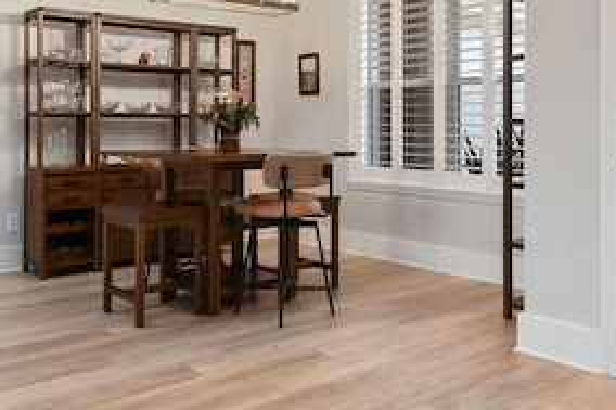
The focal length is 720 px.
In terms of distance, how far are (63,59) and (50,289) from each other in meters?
1.63

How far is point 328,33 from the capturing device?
19.9 ft

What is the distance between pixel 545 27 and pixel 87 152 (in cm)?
371

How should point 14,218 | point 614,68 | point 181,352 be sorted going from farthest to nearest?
1. point 14,218
2. point 181,352
3. point 614,68

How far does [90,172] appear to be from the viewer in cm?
522

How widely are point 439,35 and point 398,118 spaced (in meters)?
0.75

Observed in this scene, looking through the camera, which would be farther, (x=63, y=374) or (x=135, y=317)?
(x=135, y=317)

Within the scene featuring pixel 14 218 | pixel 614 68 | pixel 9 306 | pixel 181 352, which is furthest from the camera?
pixel 14 218

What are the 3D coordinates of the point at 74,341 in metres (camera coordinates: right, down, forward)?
(-1.14, 0.65, 3.70)

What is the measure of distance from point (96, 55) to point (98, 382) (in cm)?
284

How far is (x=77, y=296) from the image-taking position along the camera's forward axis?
4.63 meters

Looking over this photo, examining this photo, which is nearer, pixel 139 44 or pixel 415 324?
pixel 415 324

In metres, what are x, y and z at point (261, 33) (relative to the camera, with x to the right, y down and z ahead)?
(-0.43, -1.60, 6.60)

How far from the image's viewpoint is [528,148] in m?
3.29

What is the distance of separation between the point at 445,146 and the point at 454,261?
829mm

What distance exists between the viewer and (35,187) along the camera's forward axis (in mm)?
5167

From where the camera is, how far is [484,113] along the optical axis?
16.4ft

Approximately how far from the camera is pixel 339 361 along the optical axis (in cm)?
339

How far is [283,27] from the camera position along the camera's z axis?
6578mm

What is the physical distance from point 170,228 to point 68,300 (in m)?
0.78

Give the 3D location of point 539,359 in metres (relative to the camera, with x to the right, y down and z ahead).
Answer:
(1.04, 0.68, 3.33)

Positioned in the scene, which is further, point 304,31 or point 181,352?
point 304,31

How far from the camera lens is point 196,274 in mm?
4169
